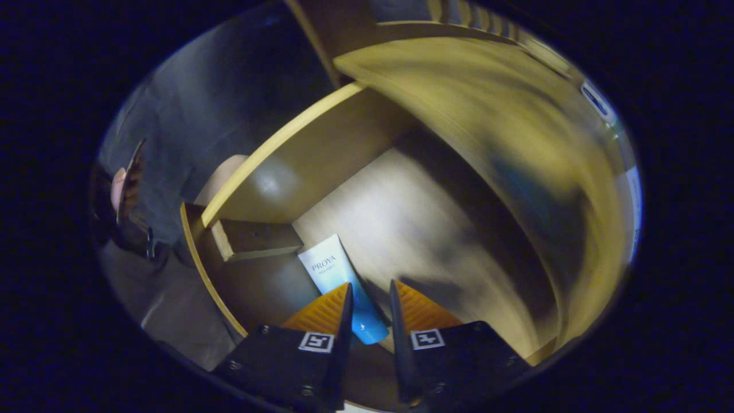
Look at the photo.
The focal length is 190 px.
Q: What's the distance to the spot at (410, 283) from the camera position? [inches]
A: 7.0
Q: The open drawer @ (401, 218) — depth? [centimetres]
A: 18.8
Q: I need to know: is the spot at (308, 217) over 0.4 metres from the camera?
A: no
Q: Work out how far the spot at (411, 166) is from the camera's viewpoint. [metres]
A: 0.187
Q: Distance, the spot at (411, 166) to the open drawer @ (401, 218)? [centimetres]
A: 6.3
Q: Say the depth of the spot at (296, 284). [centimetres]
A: 17.1
